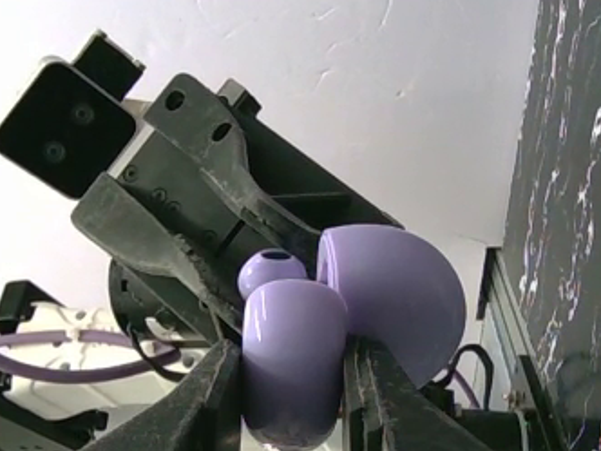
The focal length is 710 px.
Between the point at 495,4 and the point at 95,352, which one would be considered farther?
the point at 495,4

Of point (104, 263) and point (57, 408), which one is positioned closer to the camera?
point (57, 408)

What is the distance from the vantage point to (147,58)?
77.6cm

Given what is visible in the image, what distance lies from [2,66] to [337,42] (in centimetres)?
36.7

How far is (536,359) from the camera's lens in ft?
1.916

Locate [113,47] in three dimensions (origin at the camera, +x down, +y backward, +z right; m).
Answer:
(-0.069, -0.286, -0.073)

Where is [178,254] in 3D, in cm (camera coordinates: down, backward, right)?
(0.9, -20.9, -3.5)

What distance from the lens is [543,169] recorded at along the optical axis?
60.7 centimetres

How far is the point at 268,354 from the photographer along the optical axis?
128 millimetres

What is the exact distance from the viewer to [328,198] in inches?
9.12

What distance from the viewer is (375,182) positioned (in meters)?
0.791

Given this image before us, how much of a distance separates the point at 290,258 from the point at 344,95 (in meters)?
0.621

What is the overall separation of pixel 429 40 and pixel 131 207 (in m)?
0.554

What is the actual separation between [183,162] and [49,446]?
309 millimetres

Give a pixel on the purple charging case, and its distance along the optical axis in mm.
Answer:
[294,366], 127 mm

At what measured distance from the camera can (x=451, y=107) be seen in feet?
2.456

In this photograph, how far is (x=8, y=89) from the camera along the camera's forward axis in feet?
2.661

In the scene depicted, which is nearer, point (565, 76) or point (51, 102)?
point (51, 102)
